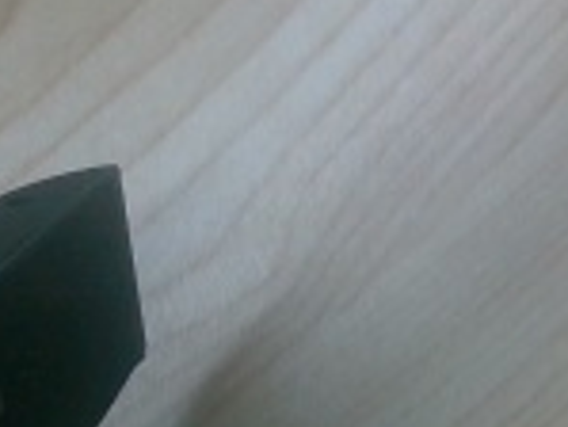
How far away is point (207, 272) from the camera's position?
117 mm

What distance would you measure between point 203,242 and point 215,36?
34 mm

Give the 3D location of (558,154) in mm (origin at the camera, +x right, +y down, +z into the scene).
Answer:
(39, -8, 112)

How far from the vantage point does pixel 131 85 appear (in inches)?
5.20

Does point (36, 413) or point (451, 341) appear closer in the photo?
point (36, 413)

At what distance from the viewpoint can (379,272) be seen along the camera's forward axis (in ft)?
0.367

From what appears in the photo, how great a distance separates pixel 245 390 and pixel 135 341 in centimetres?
2.3

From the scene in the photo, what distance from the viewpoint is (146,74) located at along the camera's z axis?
13.2 cm

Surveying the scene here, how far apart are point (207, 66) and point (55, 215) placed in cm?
5.7

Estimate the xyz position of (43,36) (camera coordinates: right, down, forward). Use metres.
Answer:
(-0.036, -0.028, 0.139)

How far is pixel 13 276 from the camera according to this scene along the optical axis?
7.2 centimetres

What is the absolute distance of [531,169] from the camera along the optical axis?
0.368 ft

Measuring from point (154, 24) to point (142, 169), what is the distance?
0.025 metres

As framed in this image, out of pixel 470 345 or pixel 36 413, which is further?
pixel 470 345

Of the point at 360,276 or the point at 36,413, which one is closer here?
the point at 36,413

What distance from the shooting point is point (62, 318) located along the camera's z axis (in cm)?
7.9

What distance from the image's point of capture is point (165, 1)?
13.7 centimetres

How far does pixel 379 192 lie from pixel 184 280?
0.095 ft

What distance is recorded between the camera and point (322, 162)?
0.120 meters

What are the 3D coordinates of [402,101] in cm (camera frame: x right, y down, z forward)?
(1.8, -1.7, 12.1)
